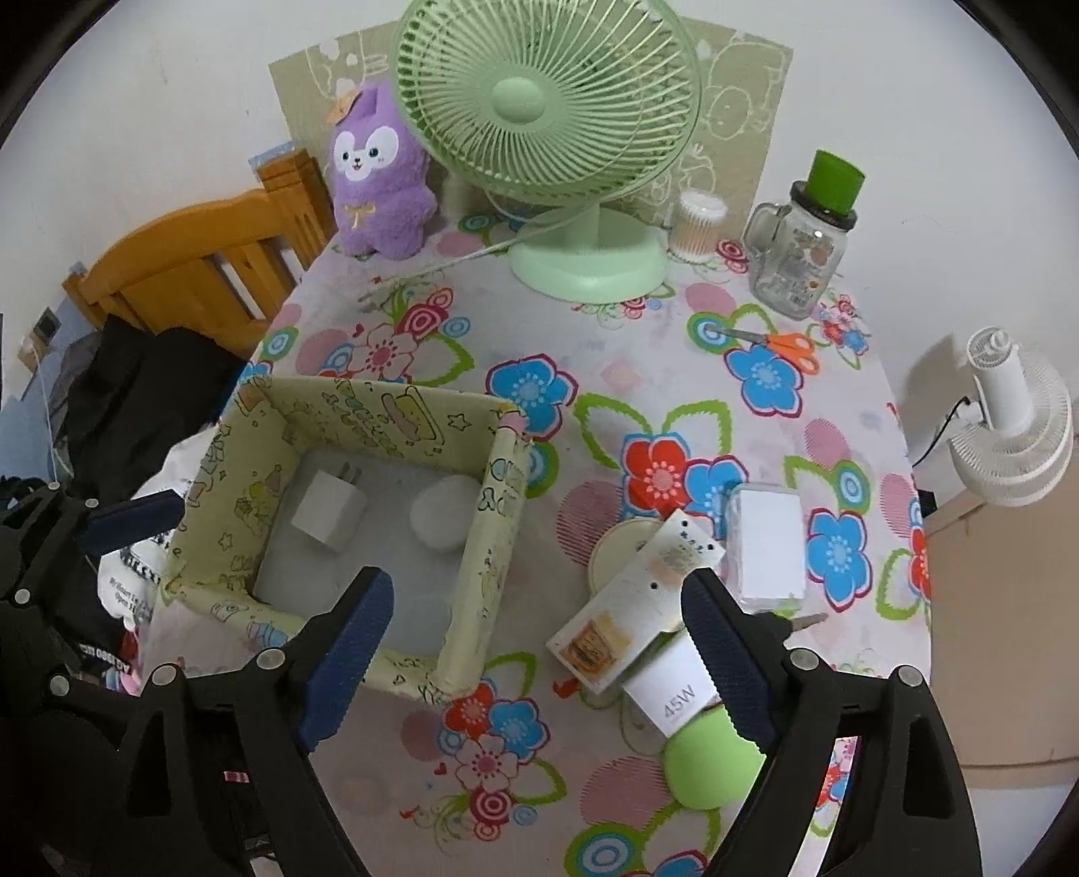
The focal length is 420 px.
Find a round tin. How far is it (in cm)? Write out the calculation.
Pixel: (616, 550)
Endpoints: (587, 579), (643, 518)
Size in the image = √((643 - 587)² + (579 - 518)²) = 83 px
Physical size ≈ 5.6 cm
Distance from the camera = focal length · physical size / size in the image = 420 · 5.6 / 83 = 28.3 cm
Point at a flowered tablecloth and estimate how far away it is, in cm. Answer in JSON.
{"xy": [675, 378], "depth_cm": 34.0}
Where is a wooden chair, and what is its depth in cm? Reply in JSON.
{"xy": [203, 270], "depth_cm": 52.5}
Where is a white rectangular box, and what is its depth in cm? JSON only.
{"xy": [768, 544], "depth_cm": 24.2}
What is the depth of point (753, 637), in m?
0.08
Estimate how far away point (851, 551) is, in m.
0.26
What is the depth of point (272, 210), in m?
0.42
